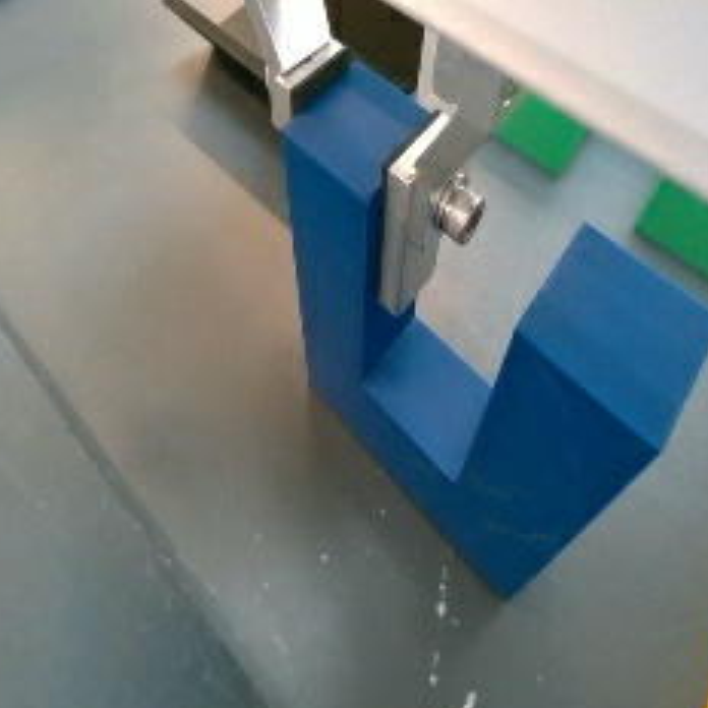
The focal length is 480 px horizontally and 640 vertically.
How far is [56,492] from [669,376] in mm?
181

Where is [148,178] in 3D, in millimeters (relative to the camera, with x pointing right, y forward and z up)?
(-112, 252, 72)

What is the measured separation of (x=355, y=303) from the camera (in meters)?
0.144

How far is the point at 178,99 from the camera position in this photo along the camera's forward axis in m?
0.277

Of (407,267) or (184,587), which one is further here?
(184,587)

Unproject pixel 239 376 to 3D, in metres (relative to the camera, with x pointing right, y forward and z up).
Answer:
(-0.050, 0.207, -0.007)

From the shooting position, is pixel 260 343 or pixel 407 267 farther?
pixel 260 343

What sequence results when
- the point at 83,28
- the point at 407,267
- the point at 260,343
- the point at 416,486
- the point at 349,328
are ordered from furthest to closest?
the point at 83,28, the point at 260,343, the point at 416,486, the point at 349,328, the point at 407,267

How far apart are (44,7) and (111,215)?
0.547 feet

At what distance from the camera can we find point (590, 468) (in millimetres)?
105

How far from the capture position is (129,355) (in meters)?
0.210

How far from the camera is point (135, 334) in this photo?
0.214 metres

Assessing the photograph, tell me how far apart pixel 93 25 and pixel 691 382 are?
0.360 meters

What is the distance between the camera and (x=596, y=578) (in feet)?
0.588

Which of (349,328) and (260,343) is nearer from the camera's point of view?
(349,328)

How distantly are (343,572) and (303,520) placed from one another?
0.021 meters

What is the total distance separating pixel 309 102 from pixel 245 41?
19.4 cm

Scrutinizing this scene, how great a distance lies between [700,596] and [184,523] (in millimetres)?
191

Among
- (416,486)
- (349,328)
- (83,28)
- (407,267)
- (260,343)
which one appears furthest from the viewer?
(83,28)

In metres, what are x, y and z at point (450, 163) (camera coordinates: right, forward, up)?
(0.022, 0.108, 0.033)

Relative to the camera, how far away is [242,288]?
22.5 centimetres

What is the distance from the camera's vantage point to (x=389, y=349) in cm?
17.5

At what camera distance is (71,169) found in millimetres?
253
